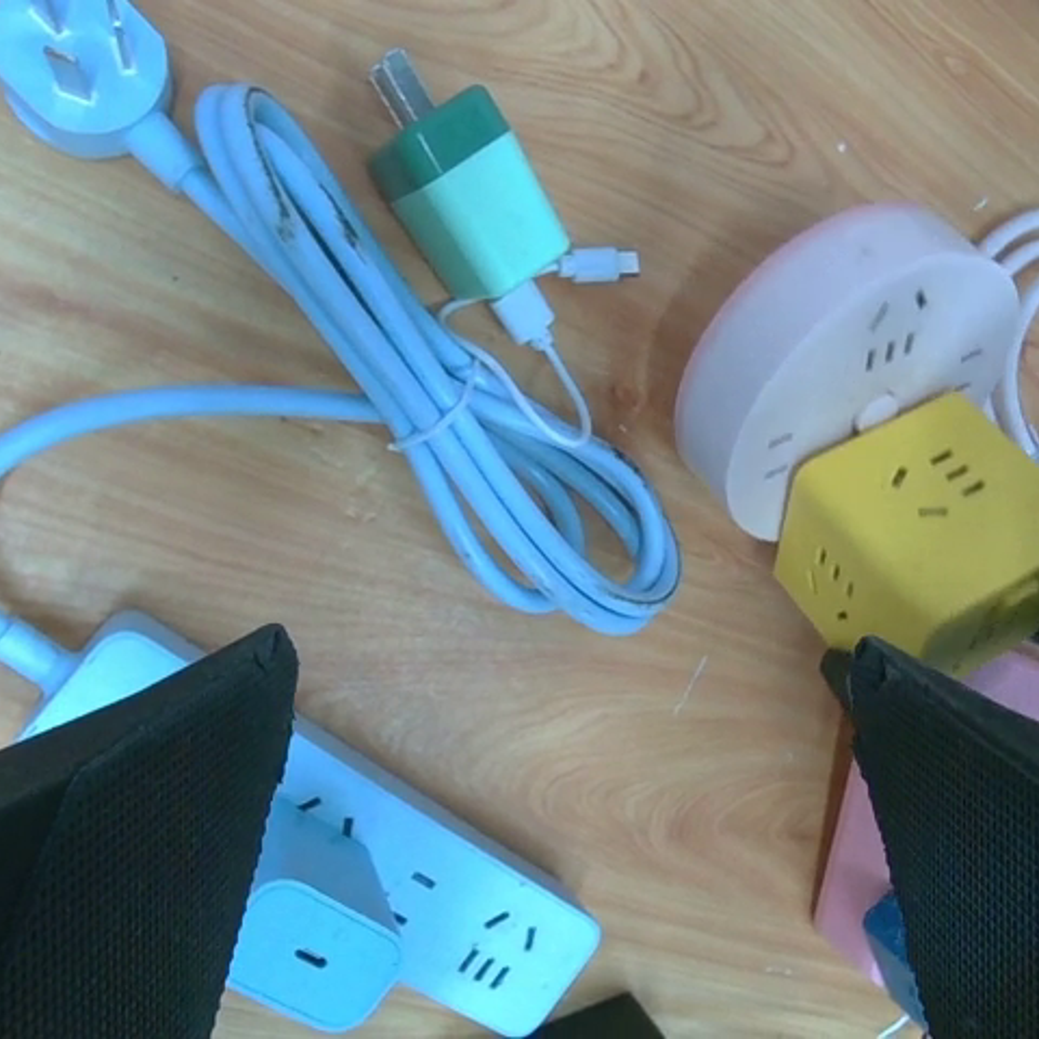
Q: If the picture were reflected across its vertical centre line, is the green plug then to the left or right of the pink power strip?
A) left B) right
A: B)
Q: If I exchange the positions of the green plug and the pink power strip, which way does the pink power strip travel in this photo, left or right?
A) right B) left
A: B)
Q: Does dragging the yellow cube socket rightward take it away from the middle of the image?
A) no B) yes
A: B)
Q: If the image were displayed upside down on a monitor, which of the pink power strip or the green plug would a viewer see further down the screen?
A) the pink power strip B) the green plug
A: B)
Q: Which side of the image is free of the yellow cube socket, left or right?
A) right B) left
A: B)
